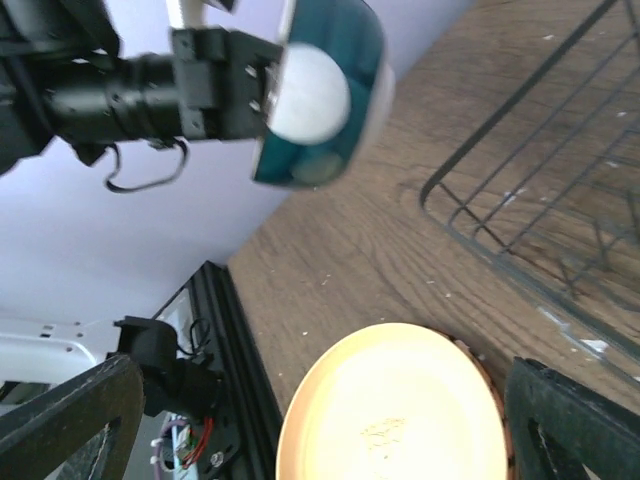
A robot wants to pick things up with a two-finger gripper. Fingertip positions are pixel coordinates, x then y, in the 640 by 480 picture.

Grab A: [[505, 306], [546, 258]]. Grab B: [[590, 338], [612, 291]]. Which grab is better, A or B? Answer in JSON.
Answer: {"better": "A", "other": "slips"}

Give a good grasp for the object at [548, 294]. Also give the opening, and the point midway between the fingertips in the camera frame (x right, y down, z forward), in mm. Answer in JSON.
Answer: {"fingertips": [[506, 292], [533, 265]], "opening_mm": 32, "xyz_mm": [172, 33, 330]}

